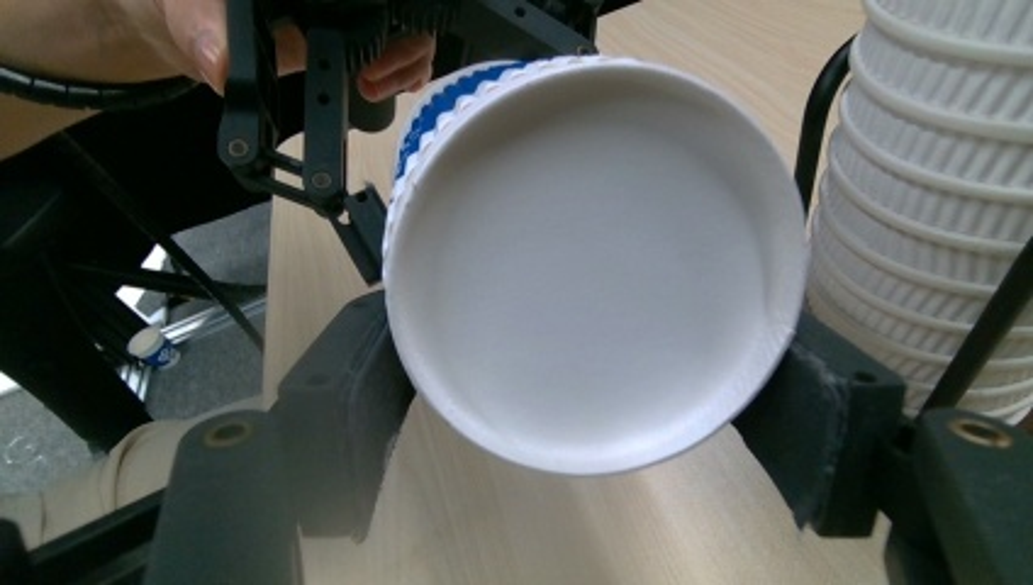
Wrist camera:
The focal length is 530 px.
The physical width of the paper cup seen at column 598, row 242 comes out to 6 centimeters.
The camera is separated from the paper cup seen at column 598, row 242 by 8 centimeters.
